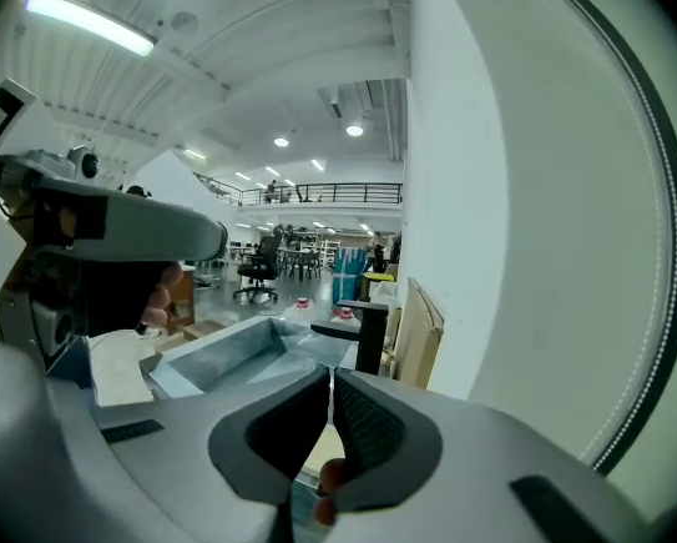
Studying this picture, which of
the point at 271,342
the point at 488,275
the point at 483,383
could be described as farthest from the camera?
the point at 271,342

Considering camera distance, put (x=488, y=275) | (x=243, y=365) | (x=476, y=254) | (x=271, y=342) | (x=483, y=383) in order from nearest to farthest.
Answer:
(x=483, y=383) < (x=488, y=275) < (x=476, y=254) < (x=243, y=365) < (x=271, y=342)

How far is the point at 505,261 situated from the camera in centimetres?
8.8

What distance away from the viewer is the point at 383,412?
6.2 cm

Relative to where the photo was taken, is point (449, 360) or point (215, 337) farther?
point (215, 337)

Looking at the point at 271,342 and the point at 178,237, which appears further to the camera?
the point at 271,342

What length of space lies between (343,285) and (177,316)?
234.3 cm

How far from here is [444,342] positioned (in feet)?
0.585

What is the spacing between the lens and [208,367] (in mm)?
431

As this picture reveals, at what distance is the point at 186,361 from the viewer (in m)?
0.368

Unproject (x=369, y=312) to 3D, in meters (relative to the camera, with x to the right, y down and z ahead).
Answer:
(0.058, 0.076, 0.338)

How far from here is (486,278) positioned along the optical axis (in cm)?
11.1

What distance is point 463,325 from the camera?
14.0 centimetres

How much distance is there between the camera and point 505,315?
81 mm

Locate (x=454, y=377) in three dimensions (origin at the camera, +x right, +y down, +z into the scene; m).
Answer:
(0.097, 0.088, 0.131)

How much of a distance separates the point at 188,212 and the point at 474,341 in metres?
0.190

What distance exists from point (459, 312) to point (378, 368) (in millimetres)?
267

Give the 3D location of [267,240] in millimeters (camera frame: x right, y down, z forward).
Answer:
(-1153, -508, 2897)

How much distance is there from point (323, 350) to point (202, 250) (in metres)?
0.622

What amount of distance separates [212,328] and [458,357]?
7.237 feet

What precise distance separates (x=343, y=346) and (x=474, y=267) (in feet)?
1.763

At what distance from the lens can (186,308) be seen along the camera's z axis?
1.897 meters

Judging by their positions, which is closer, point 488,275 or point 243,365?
point 488,275
